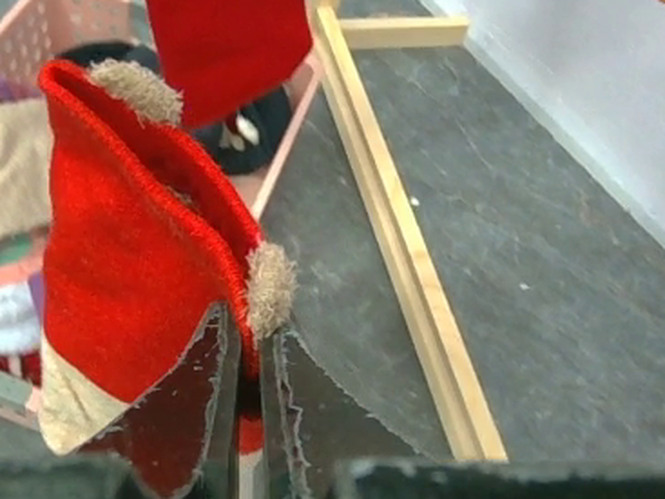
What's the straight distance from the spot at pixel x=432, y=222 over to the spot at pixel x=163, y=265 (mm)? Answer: 443
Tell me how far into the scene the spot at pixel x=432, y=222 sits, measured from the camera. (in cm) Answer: 58
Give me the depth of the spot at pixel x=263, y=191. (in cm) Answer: 47
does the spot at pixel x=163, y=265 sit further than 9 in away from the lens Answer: no
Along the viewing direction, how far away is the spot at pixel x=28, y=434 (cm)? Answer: 43
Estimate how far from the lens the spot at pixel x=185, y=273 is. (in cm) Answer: 15
